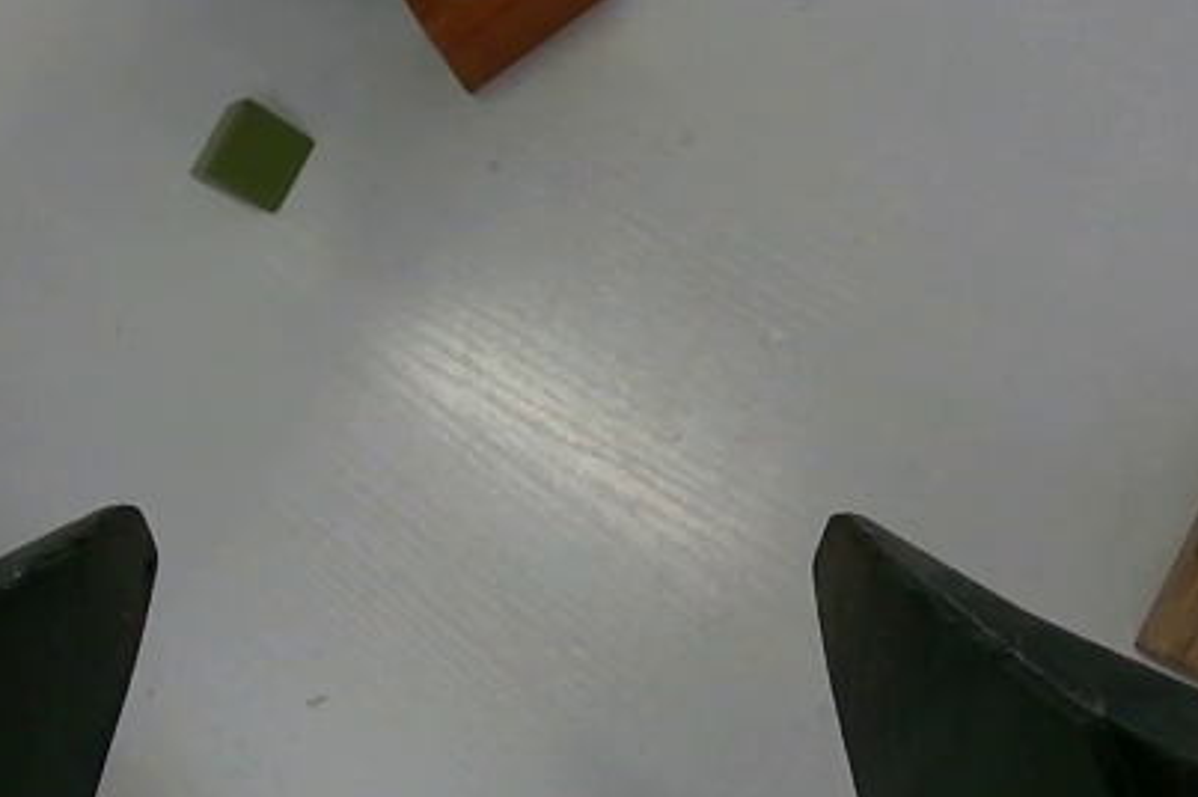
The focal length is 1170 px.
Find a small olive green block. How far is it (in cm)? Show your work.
Position in the image: (254, 153)
Endpoints: (215, 134), (296, 177)
Size in the image = sqrt((296 - 215)^2 + (177 - 134)^2) = 92 px
Physical size ≈ 3.0 cm
Distance from the camera = focal length * physical size / size in the image = 1170 * 3.0 / 92 = 38.2 cm
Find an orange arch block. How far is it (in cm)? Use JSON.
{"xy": [486, 28], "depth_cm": 37.1}
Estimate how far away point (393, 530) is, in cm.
36.5
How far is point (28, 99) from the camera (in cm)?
43.9
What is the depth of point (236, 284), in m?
0.399
